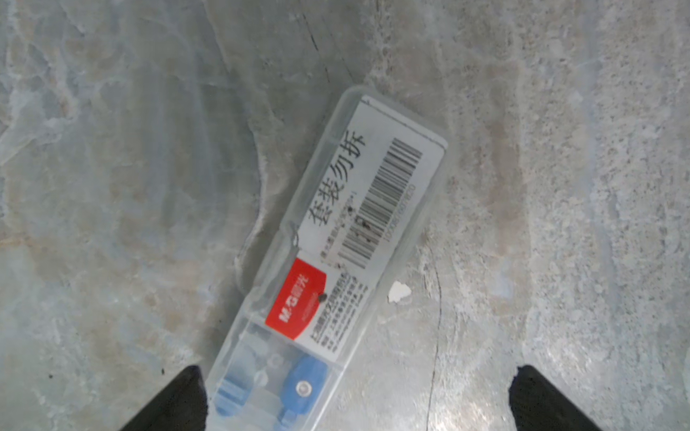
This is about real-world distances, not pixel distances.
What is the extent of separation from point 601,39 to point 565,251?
0.07 metres

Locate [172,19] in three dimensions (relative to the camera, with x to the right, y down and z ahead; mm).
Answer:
(-65, -69, 128)

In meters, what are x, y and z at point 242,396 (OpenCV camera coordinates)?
(-0.041, 0.066, 0.148)

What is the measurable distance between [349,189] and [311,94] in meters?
0.04

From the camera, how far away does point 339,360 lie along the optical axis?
5.65 inches

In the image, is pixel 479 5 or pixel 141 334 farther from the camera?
pixel 141 334

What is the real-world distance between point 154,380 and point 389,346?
9.5 cm

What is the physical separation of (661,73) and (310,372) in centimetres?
16.7

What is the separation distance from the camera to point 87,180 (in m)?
0.14

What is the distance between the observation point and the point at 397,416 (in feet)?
0.48

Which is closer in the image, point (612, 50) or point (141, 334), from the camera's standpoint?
point (612, 50)

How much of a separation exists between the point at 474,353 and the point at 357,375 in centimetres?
4.6

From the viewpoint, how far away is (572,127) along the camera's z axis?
5.03 inches

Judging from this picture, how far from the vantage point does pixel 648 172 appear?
12.9 centimetres

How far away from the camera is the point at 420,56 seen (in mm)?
126

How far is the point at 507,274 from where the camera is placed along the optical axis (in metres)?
0.14

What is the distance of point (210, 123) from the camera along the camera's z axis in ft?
0.44

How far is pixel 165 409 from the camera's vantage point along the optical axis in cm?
8.2

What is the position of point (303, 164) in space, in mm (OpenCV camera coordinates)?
(-16, -18, 134)

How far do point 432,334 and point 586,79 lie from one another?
10.6cm
